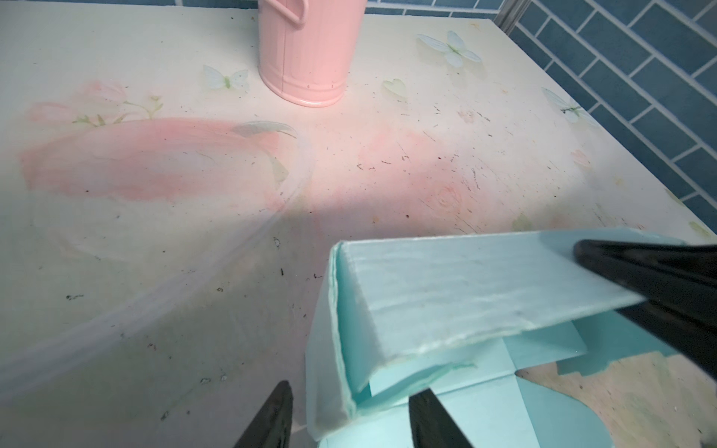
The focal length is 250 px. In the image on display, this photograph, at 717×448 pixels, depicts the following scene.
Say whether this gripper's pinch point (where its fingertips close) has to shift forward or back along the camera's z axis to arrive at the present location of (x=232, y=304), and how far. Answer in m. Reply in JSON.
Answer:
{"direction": "forward", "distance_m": 0.066}

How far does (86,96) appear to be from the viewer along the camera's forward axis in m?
0.197

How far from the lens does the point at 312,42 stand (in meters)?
0.212

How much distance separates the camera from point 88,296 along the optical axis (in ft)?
0.466

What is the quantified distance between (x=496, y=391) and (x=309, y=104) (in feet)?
0.940

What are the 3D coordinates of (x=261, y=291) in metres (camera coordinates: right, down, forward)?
(-0.058, 0.029, 0.169)

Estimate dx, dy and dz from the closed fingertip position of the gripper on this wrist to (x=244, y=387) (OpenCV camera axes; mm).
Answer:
(-58, 25, 49)

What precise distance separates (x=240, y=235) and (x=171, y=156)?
84 millimetres

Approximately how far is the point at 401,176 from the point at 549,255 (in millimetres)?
177

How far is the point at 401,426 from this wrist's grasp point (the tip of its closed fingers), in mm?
87

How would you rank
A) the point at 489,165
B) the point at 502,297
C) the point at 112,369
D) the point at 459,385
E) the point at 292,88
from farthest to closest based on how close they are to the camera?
the point at 489,165 → the point at 292,88 → the point at 459,385 → the point at 112,369 → the point at 502,297

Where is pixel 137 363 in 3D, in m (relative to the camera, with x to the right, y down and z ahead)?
(-0.113, 0.059, 0.135)

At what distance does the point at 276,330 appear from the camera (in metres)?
0.160

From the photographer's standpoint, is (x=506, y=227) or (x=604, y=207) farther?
(x=604, y=207)

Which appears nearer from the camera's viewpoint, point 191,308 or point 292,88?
point 191,308

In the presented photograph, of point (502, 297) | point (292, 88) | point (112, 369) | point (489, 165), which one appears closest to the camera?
point (502, 297)

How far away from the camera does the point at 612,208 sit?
1.129ft

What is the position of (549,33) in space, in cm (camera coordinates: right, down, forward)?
(42.8, -42.2, 54.0)

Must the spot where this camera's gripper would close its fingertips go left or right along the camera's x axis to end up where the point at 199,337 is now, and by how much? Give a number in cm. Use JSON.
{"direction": "left", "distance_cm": 8.7}

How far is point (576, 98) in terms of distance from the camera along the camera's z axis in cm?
53.7

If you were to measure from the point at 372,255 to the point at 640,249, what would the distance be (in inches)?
3.80

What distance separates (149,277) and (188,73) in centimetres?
19.0

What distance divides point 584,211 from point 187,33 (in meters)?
0.500

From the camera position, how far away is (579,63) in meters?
0.518

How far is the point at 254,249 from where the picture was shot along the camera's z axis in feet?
0.590

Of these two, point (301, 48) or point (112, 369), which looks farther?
point (301, 48)

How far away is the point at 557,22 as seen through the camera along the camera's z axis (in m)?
0.524
